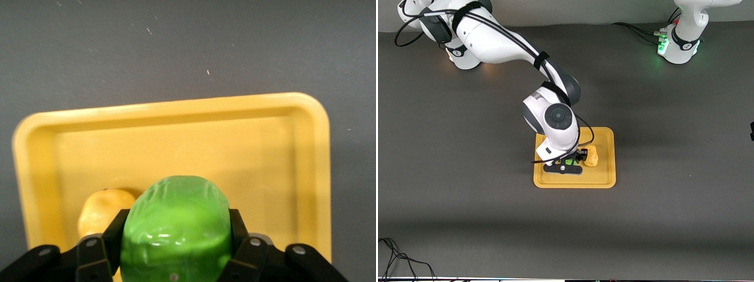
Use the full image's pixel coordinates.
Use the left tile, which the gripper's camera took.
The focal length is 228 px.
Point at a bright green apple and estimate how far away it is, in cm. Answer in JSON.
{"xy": [175, 228], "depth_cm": 11.2}
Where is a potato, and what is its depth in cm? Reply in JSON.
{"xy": [100, 212], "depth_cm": 23.0}
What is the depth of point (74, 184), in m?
0.27
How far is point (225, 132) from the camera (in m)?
0.26
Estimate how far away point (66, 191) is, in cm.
27.1
